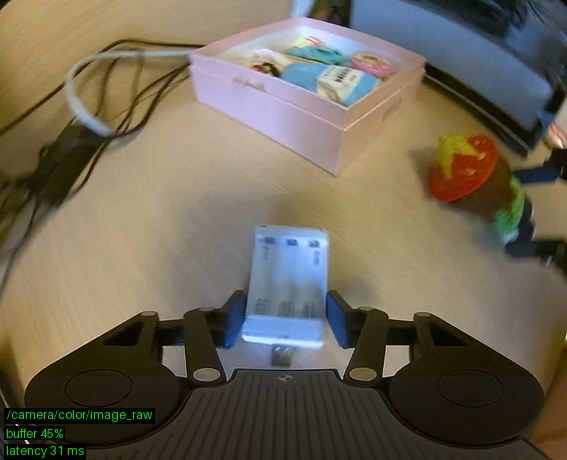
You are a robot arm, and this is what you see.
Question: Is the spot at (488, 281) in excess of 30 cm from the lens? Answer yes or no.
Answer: No

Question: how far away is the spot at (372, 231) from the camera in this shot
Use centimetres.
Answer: Roughly 19.3 cm

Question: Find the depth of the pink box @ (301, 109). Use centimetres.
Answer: Roughly 19.3 cm

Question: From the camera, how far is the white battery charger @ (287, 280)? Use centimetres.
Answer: Roughly 15.0 cm

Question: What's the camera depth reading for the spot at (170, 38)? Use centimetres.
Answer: Roughly 25.6 cm

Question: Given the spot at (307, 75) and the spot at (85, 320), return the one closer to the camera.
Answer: The spot at (85, 320)

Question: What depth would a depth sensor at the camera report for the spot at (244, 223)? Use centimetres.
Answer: Roughly 19.7 cm

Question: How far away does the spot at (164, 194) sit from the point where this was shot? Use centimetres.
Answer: Roughly 21.2 cm

